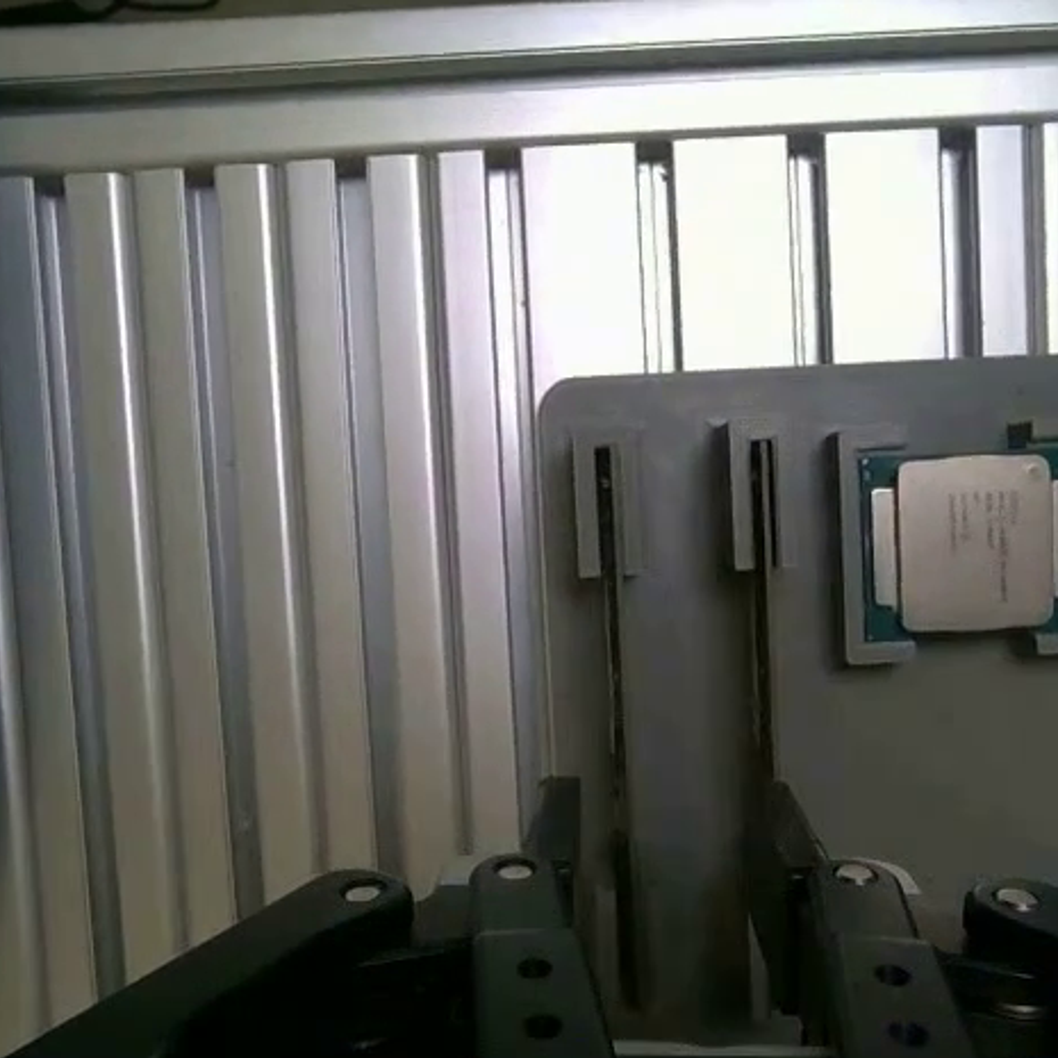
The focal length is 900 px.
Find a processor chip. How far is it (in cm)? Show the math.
Pixel: (977, 513)
Opposite edges: (976, 456), (976, 629)
Apparent size = 629 − 456 = 173 px
Actual size ≈ 4.2 cm
Distance = focal length × actual size / apparent size = 900 × 4.2 / 173 = 21.8 cm
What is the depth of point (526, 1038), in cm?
7.4
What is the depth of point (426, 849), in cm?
24.3
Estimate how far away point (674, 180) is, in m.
0.236
